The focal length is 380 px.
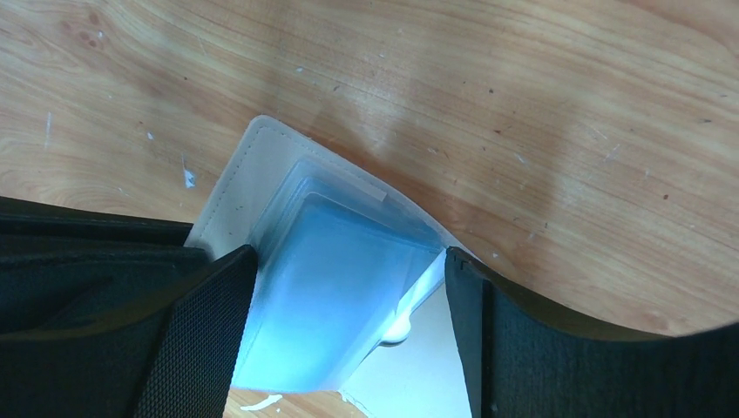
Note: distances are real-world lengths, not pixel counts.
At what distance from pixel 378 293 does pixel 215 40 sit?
0.419ft

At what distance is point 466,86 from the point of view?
5.42 inches

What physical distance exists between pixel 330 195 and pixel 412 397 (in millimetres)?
118

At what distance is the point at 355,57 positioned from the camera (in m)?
0.146

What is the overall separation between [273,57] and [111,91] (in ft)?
0.306

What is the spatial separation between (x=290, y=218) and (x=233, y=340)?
0.145ft

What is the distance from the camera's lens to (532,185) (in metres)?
0.141

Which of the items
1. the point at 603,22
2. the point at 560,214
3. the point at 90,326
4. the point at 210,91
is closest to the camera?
the point at 90,326

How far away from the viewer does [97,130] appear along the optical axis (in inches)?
7.69

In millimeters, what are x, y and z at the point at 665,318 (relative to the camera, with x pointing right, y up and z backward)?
(114, -42, -141)

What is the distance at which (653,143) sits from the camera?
0.126 meters

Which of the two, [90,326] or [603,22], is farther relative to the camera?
[603,22]

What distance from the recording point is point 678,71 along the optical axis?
0.389ft

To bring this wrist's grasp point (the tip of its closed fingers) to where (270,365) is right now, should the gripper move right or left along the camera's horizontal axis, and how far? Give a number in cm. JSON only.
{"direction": "left", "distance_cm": 3.1}

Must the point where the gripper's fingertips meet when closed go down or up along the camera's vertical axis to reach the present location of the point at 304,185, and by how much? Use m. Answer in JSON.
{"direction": "up", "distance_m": 0.027}

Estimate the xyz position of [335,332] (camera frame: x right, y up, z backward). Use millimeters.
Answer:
(-12, -49, -146)

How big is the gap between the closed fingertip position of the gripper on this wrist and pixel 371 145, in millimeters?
46

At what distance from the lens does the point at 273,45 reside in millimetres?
154

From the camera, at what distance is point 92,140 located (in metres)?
0.198

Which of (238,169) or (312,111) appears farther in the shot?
(312,111)

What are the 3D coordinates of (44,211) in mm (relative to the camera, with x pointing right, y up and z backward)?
(-102, -1, -118)

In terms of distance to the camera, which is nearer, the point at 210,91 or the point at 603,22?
the point at 603,22

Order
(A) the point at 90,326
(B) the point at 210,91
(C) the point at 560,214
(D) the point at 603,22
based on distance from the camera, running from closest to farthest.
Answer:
(A) the point at 90,326, (D) the point at 603,22, (C) the point at 560,214, (B) the point at 210,91

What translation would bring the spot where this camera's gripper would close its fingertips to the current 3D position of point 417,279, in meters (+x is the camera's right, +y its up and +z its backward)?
(0.027, -0.010, -0.003)

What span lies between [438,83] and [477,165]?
0.035 metres

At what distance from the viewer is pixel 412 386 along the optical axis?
184 mm

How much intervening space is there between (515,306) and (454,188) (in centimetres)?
7.1
